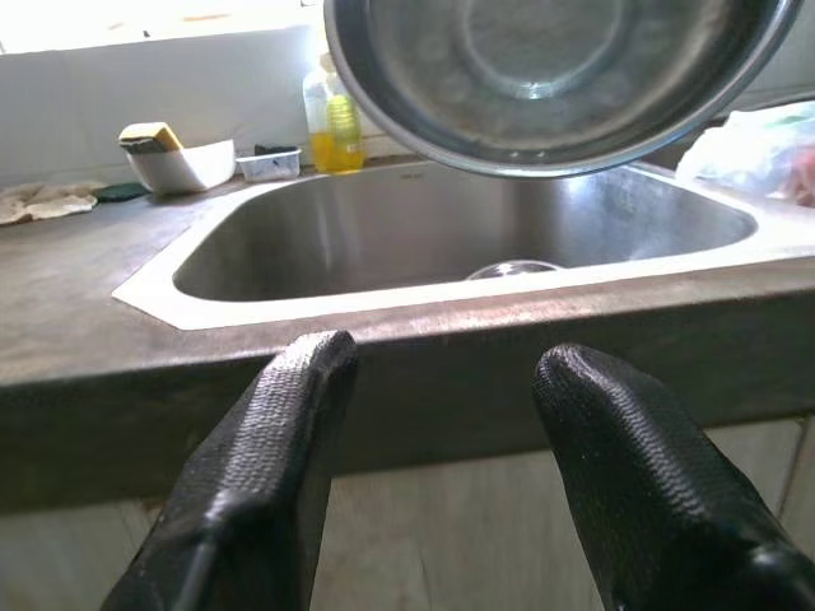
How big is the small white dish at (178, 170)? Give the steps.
True size: about 12.0 cm
Endpoints: (136, 176), (235, 162)
Apparent size = sqrt((235 - 136)^2 + (176 - 162)^2) = 100 px
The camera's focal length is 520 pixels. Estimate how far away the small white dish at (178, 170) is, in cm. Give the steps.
Distance from the camera = focal length * true size / apparent size = 520 * 12.0 / 100 = 62.4 cm
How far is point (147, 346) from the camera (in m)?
0.27
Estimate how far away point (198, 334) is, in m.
0.27
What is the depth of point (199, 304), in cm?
31.0
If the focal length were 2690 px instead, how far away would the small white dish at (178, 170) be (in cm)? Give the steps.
Distance from the camera = focal length * true size / apparent size = 2690 * 12.0 / 100 = 322.8 cm
